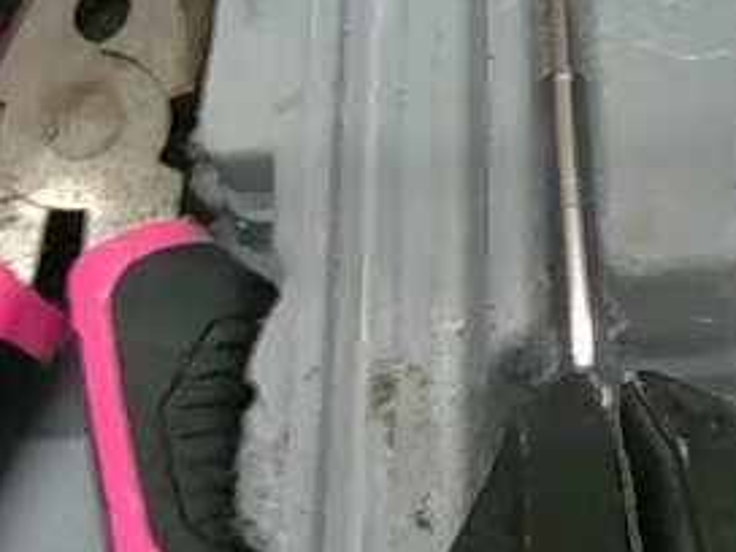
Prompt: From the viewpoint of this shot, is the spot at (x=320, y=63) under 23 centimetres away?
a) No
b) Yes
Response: b)

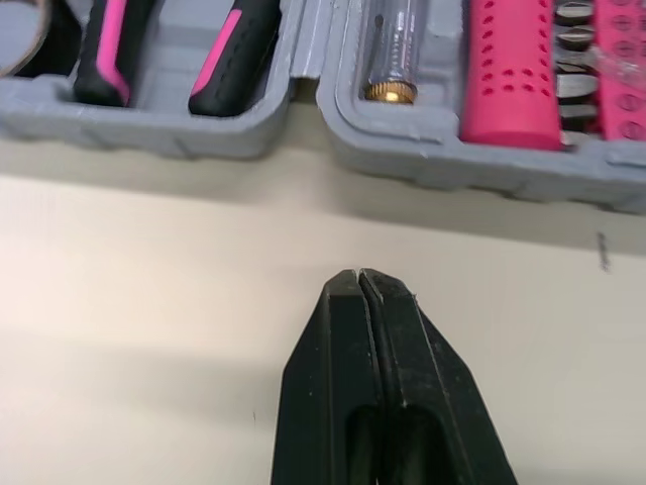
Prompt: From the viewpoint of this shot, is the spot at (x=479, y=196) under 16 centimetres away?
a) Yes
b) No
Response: a)

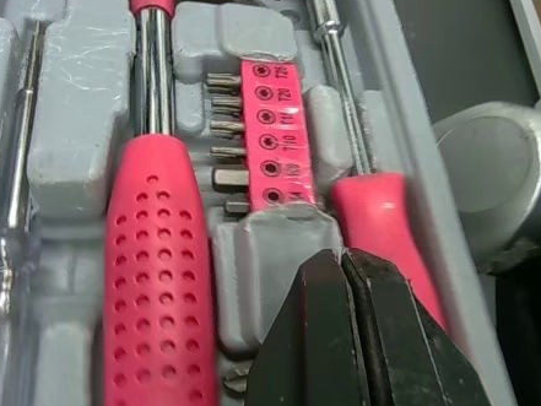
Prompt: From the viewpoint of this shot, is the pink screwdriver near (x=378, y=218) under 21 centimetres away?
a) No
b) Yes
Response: b)

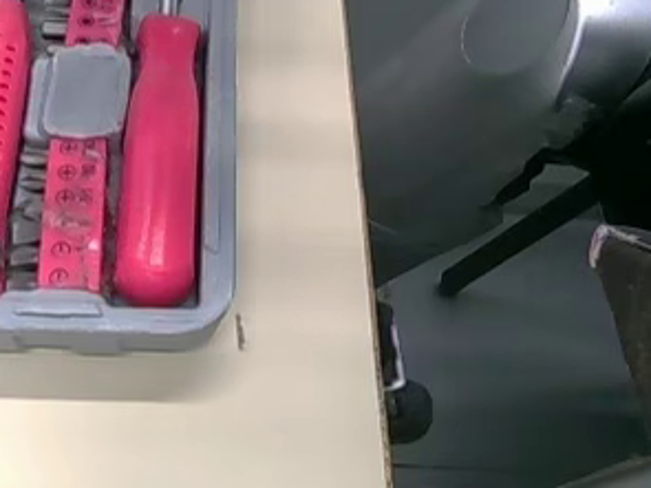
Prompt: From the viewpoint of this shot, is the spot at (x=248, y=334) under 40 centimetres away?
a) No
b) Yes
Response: b)

